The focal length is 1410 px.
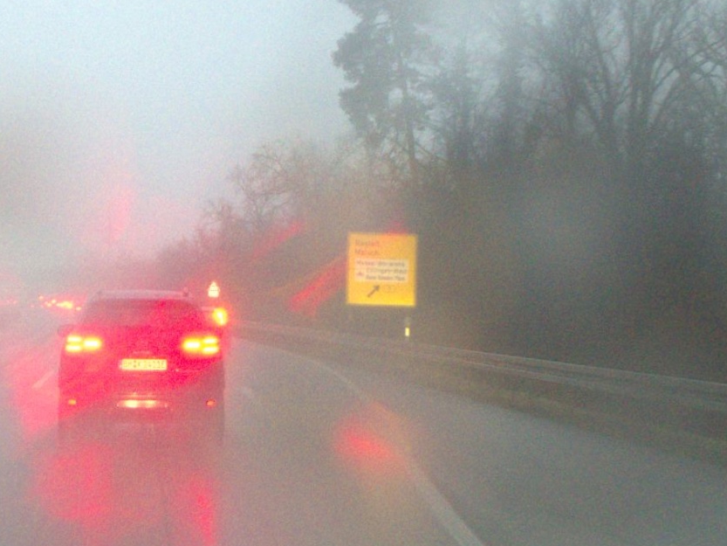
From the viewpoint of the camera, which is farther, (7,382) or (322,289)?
(322,289)

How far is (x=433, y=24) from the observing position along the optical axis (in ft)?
148

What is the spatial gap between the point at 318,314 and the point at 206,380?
31489mm

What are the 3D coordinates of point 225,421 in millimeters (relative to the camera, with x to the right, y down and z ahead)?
(-1380, 1424, 14102)

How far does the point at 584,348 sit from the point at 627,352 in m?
7.55

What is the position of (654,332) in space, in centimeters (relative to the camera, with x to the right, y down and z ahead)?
(633, 124, 3193)

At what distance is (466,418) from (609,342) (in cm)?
1382

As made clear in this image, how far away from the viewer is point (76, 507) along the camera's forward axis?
1368 cm

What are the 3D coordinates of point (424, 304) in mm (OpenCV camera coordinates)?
(1926, 962, 45759)

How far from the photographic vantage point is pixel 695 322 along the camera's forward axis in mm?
31332

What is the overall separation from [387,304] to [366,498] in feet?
19.6

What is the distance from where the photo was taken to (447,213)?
150 feet

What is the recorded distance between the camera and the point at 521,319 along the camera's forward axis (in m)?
45.5

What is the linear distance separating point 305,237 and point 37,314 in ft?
104

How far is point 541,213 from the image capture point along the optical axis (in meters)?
45.6

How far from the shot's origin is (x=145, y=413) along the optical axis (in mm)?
13859

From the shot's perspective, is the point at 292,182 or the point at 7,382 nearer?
the point at 7,382

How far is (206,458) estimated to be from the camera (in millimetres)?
14014

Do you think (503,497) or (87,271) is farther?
(503,497)

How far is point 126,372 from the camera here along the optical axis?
13.9 metres

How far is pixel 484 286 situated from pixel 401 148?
4.96 metres
